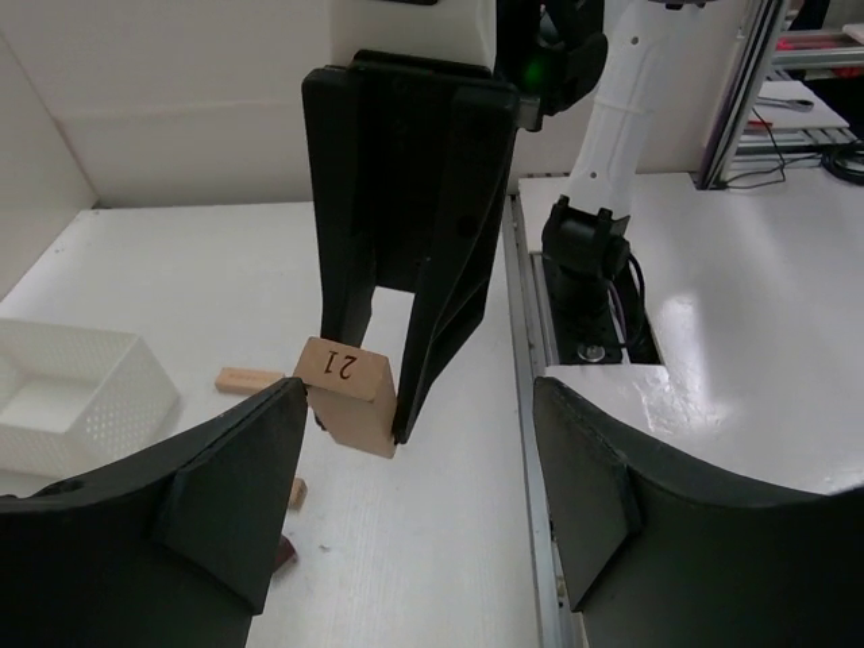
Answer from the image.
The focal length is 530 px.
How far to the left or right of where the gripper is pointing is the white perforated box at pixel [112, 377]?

Left: 293 mm

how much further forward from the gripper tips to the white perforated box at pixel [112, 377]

Approx. 192 mm

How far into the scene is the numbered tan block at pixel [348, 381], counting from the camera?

Approx. 151 mm

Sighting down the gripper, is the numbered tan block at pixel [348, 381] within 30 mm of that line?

Yep

